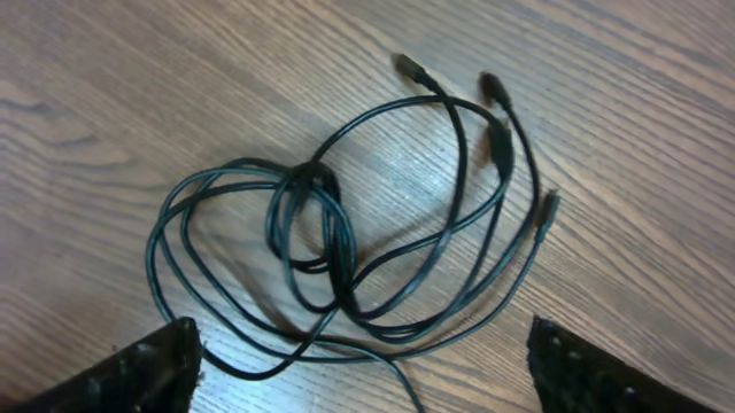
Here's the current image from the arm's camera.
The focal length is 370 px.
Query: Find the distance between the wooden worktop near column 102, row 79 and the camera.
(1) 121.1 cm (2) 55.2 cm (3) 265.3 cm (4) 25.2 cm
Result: (4)
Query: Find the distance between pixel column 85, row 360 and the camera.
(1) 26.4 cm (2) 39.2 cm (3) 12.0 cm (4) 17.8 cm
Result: (1)
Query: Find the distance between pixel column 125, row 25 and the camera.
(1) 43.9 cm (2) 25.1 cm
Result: (2)
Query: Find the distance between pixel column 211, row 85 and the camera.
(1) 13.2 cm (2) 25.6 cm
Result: (2)
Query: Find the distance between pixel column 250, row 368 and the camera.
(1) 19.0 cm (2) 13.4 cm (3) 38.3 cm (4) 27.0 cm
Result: (4)
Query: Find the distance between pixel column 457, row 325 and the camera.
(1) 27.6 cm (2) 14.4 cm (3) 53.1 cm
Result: (1)
